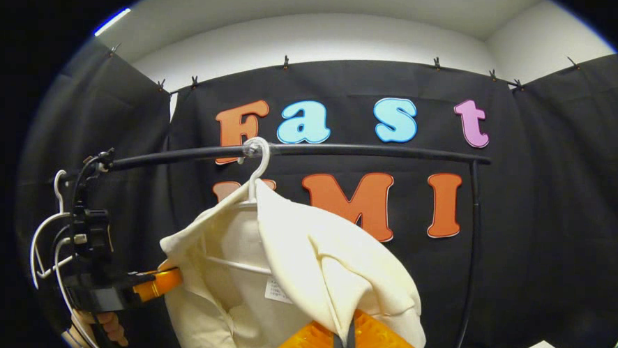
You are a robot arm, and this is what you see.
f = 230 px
I'd like to know the distance between pixel <344, 174> and pixel <333, 157>.
[a] 44 mm
[b] 380 mm
[c] 90 mm
[d] 185 mm
[c]
Range to pixel <330, 58>?
[a] 498 mm
[b] 1054 mm
[b]
Find the depth of pixel <418, 141>.
[a] 200 mm
[b] 417 mm
[c] 1809 mm
[d] 868 mm
[d]
Please report the distance between the lens and pixel <503, 302>.
[a] 419 mm
[b] 627 mm
[c] 280 mm
[b]
Tell me how far into the scene pixel <401, 49> sits, measured from the camera.
[a] 1022 mm
[b] 2117 mm
[a]
How long would a straight line from pixel <401, 49> to pixel <330, 58> be?
[a] 770 mm
[b] 425 mm
[c] 1393 mm
[b]
Give me the depth of pixel <344, 174>.
[a] 2102 mm
[b] 1369 mm
[c] 581 mm
[d] 892 mm
[d]
